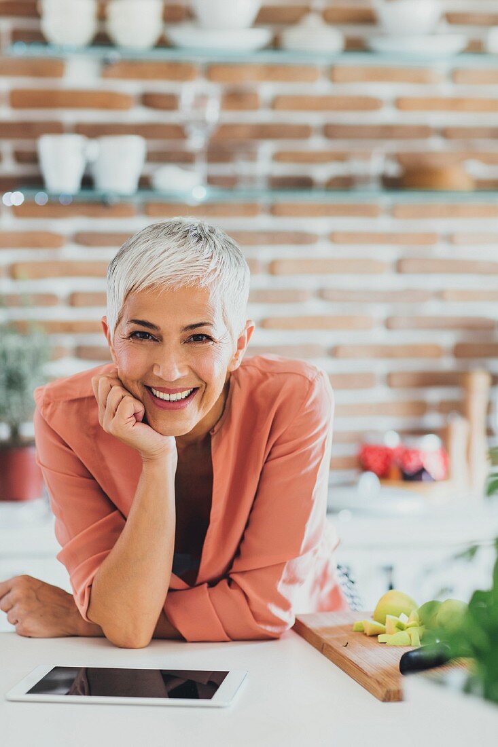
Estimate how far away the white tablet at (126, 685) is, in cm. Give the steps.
Opposite edges: (18, 684), (238, 691)
Physical span: about 28.4 cm
Span in the image = sqrt((238 - 18)^2 + (691 - 684)^2) = 220 px
Focal length: about 930 px
Distance = focal length * physical span / span in the image = 930 * 28.4 / 220 = 120.1 cm
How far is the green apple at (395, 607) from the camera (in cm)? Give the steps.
Opposite edges: (372, 618), (416, 604)
Physical span: about 7.0 cm
Span in the image = sqrt((416 - 372)^2 + (618 - 604)^2) = 46 px
Distance = focal length * physical span / span in the image = 930 * 7.0 / 46 = 141.5 cm
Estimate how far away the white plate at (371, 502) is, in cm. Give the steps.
Opposite edges: (327, 499), (425, 502)
Physical span: about 28.8 cm
Span in the image = sqrt((425 - 327)^2 + (502 - 499)^2) = 98 px
Distance = focal length * physical span / span in the image = 930 * 28.8 / 98 = 273.3 cm
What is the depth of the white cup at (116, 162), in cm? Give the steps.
Opposite edges: (116, 135), (116, 196)
Physical span: about 18.2 cm
Span in the image = 196 - 135 = 61 px
Distance = focal length * physical span / span in the image = 930 * 18.2 / 61 = 277.5 cm
